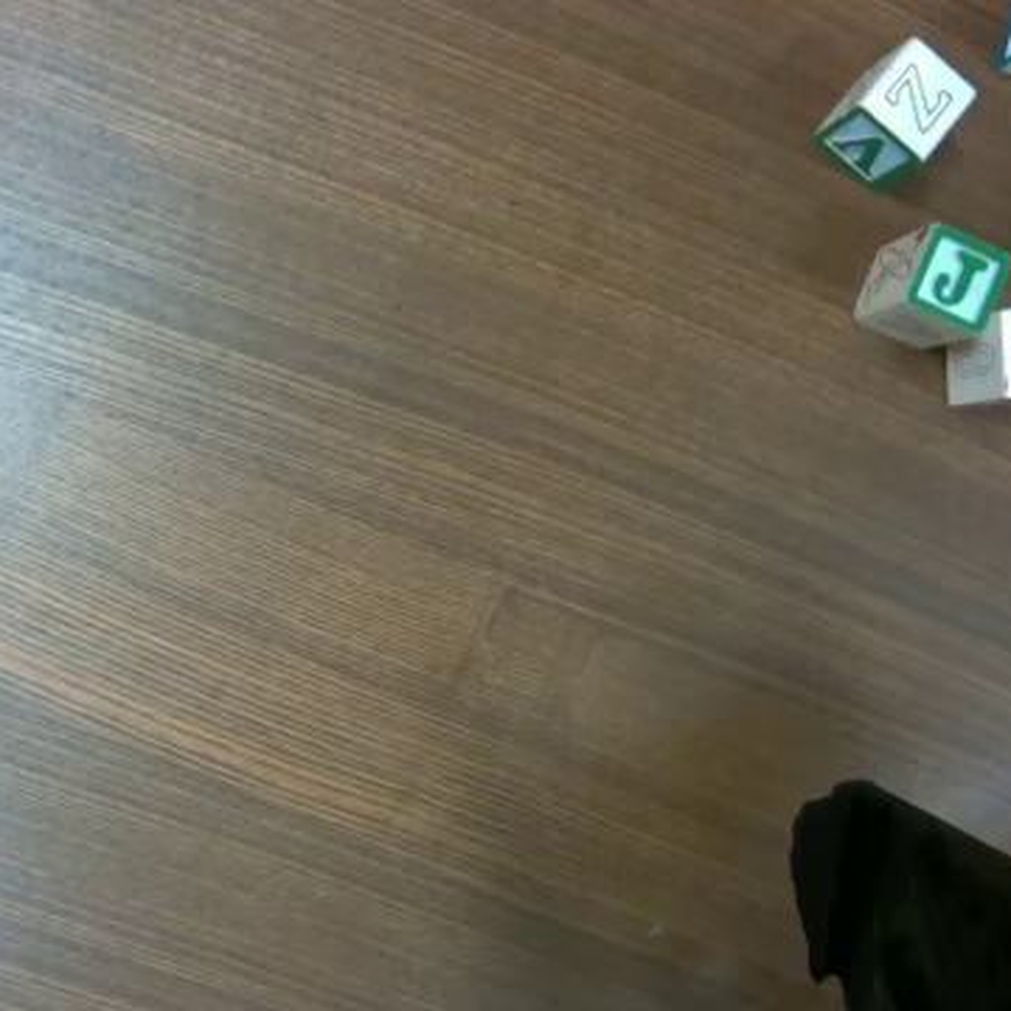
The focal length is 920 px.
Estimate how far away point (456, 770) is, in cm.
32.4
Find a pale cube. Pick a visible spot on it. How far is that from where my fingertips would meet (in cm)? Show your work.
Where the fingertips would meet: pixel (371, 830), depth ≈ 9.5 cm
Pale cube: pixel (905, 102), depth ≈ 30.5 cm
Ahead = object depth - fingertip depth = 30.5 - 9.5 = 21.0 cm
Right of the fingertips ≈ 17.8 cm
Down from the fingertips ≈ -17.0 cm
Distance = √(ahead² + right² + down²) = √(21.0² + 17.8² + (-17.0)²) = 32.4 cm
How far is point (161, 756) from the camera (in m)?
0.316
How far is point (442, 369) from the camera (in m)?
0.323
